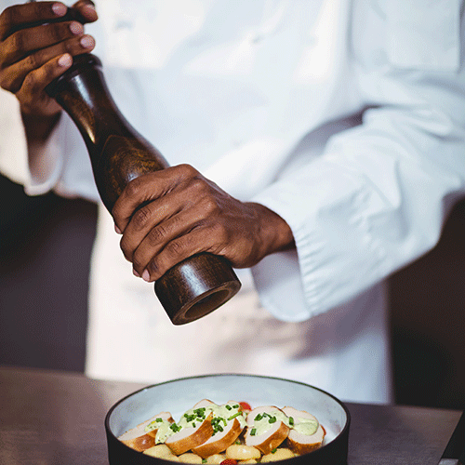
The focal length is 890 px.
For the wooden pepper mill at [126, 166] versus the surface at [256, 172], closer to the camera is the wooden pepper mill at [126, 166].
The z-distance from the camera to the surface at [408, 23] is 40.2 inches.
In this image, the depth of the surface at [173, 2] is roughly 40.2 inches.
The surface at [269, 299] lies at roughly 38.5 inches from the camera.
